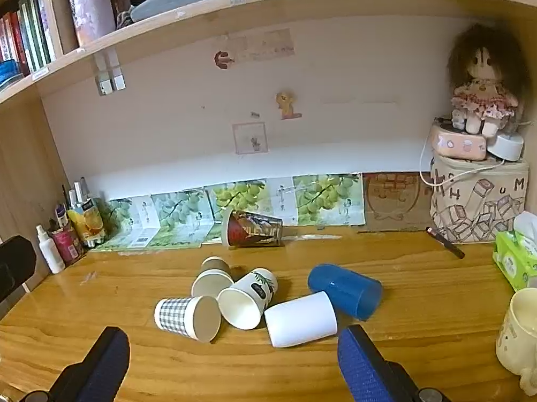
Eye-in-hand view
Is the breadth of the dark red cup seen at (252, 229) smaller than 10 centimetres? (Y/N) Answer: Y.
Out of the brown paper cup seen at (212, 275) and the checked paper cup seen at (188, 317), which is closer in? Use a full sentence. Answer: When the brown paper cup seen at (212, 275) and the checked paper cup seen at (188, 317) are compared by distance to the camera, the closer is the checked paper cup.
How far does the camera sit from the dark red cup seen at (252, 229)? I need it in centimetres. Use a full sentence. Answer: Looking through the camera, the dark red cup seen at (252, 229) is about 64.4 centimetres away.
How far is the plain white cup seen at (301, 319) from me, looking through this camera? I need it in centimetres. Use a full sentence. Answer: Along the camera's viewing axis, the plain white cup seen at (301, 319) is 41.6 centimetres out.
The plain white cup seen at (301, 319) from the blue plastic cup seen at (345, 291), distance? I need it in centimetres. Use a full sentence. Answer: Measured point to point, the plain white cup seen at (301, 319) and the blue plastic cup seen at (345, 291) are 7.5 centimetres apart.
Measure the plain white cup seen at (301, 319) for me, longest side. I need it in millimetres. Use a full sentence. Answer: At full length, the plain white cup seen at (301, 319) measures close to 91 millimetres.
